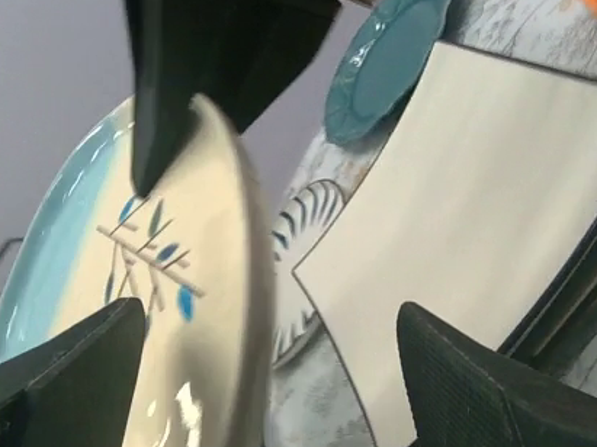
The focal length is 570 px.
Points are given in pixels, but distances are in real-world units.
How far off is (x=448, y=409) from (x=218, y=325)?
0.055 meters

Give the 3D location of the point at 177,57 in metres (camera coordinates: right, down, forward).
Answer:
(-0.036, -0.049, 0.168)

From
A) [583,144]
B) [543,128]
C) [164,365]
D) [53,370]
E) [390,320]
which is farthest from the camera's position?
[390,320]

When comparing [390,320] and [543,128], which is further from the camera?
[390,320]

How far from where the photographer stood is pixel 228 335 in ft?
0.418

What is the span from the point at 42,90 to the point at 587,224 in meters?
0.609

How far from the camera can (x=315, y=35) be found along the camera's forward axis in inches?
7.20

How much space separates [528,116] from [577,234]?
0.278 ft

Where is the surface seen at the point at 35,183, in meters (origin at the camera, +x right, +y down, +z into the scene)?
(-0.323, -0.049, 0.686)

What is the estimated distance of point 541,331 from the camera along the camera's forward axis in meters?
0.262

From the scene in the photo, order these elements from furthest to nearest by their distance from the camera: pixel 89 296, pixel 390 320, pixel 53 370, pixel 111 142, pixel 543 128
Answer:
pixel 390 320 > pixel 543 128 > pixel 111 142 > pixel 89 296 > pixel 53 370

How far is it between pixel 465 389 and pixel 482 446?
0.010 metres

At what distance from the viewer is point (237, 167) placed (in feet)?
0.490

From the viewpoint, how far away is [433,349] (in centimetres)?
11.5

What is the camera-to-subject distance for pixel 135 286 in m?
0.178

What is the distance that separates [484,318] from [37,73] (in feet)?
1.914

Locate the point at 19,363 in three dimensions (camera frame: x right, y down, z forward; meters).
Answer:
(-0.048, 0.024, 0.095)

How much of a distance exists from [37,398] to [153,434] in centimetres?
6.2

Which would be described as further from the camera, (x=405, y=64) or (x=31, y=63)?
(x=31, y=63)

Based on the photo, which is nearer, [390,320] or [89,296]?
[89,296]

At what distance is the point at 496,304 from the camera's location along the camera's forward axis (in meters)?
0.280

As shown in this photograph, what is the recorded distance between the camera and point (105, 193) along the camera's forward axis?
0.743 feet

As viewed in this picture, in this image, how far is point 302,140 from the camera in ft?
2.425
